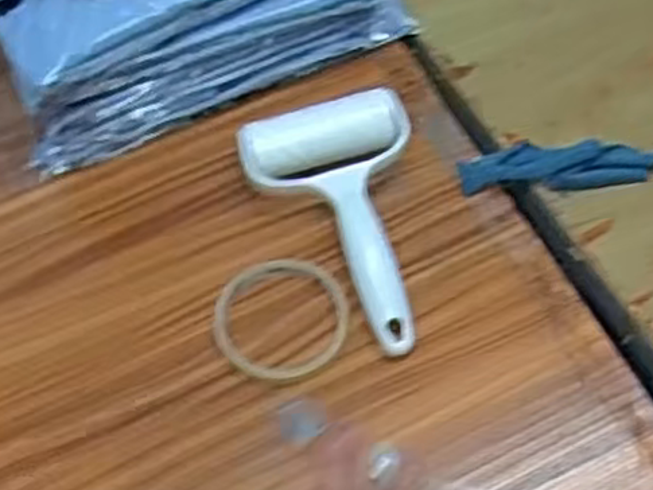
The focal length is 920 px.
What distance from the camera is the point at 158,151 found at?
26.62 inches

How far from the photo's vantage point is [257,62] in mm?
663

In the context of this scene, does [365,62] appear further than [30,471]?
Yes

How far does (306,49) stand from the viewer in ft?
2.22

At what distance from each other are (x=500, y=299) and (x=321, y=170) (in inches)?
5.83

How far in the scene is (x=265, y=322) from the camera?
591mm

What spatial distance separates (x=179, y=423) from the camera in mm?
571

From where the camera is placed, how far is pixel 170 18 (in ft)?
1.95

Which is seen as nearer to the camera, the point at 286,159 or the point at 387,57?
the point at 286,159

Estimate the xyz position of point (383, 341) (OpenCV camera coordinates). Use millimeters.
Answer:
(35, 60, 569)

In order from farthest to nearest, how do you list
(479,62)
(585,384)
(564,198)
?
(479,62) > (564,198) > (585,384)

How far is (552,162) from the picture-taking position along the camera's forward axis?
62.7 centimetres

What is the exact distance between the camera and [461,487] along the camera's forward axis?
52.7 cm

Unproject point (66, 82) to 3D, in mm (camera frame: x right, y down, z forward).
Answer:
(-162, -101, 579)

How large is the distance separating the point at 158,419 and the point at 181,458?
0.121 feet

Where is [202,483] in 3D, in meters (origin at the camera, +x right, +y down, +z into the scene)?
(-0.073, 0.142, 0.539)

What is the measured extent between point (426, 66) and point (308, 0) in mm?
112

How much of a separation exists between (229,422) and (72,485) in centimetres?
10.3

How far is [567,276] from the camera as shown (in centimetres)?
60.8

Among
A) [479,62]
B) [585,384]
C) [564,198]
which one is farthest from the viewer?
[479,62]

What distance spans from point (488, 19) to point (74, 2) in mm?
309

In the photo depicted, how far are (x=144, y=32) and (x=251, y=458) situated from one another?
0.902 feet

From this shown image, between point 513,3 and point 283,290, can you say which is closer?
point 283,290
